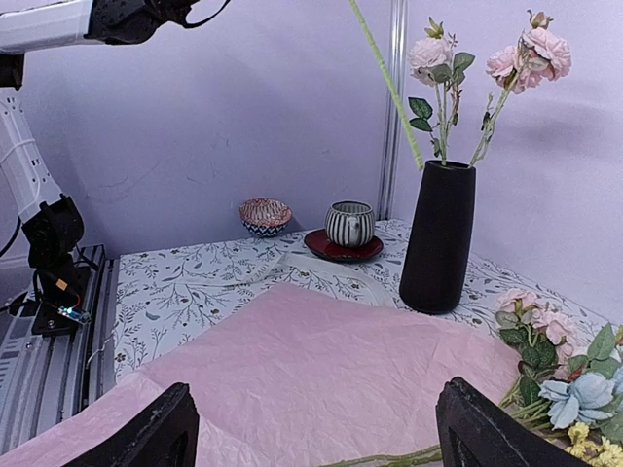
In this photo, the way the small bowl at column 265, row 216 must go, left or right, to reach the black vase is right.
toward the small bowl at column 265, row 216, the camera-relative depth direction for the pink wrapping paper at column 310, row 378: farther
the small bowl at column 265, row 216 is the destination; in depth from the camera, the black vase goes farther
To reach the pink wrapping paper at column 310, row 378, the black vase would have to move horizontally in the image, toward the left.
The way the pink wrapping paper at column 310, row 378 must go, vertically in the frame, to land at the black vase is up.
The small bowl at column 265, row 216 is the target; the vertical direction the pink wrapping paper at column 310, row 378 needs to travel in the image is up.
